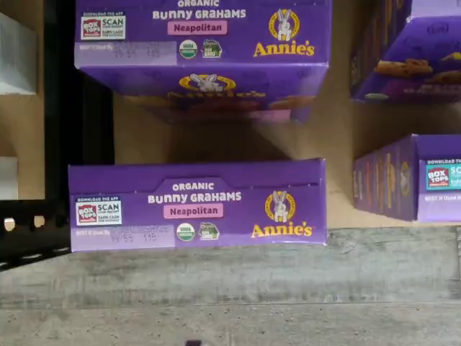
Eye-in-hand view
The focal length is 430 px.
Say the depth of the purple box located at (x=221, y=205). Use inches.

8.8 in.

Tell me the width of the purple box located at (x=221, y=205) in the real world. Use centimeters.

4.3 cm.

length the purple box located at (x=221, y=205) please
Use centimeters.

13.4 cm.

